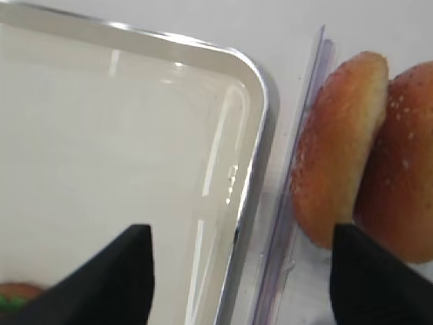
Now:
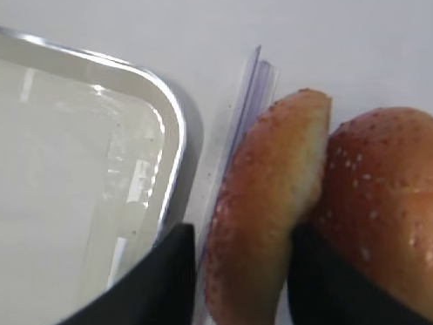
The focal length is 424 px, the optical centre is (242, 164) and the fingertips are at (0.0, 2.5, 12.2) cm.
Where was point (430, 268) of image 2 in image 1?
out of view
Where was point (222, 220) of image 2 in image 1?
[312, 145]
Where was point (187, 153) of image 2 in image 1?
[267, 117]
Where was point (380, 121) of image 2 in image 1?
[417, 71]
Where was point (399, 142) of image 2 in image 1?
[430, 82]
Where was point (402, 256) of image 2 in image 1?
[432, 161]
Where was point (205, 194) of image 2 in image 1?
[281, 152]
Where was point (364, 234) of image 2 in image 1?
[404, 151]
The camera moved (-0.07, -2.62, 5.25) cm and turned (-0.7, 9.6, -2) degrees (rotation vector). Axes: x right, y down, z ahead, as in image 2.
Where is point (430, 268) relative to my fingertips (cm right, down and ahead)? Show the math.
In image 1: out of view, so can't triangulate
Depth by eye ≈ 11.2 cm
Right of the camera = (x - centre x) × depth / focal length = (430 - 242) × 11.2 / 424 = 5.0 cm
Down from the camera = (y - centre y) × depth / focal length = (268 - 164) × 11.2 / 424 = 2.7 cm
From the fingertips = (right, down, depth) - fingertips = (5.0, 2.7, 11.2) - (0.0, 2.5, 12.2) = (5.0, 0.2, -1.0) cm
Between the fingers? maybe
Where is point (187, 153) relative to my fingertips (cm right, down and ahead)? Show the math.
In image 1: (267, 117)
Lens distortion: small
Corrected for the turn = (267, 117) rotated by (0.7, -9.6, 2) degrees = (197, 111)
Parallax in y = 111 - 153 = -42 px
Pixels from centre = 111 - 164 = -53 px
Depth = (focal length × move down - pixels from centre × move ahead) / parallax = (424 × (-2.62) - (-53) × 5.25) / (-42) = (-1110.88 - (-278.25)) / (-42) = -832.63 / (-42) = 19.8 cm
Right of the camera = (x - centre x) × depth / focal length = (187 - 242) × 19.8 / 424 = -2.6 cm
Down from the camera = (y - centre y) × depth / focal length = (153 - 164) × 19.8 / 424 = -0.5 cm
From the fingertips = (right, down, depth) - fingertips = (-2.6, -0.5, 19.8) - (0.0, 2.5, 12.2) = (-2.6, -3.0, 7.6) cm
Between the fingers? no
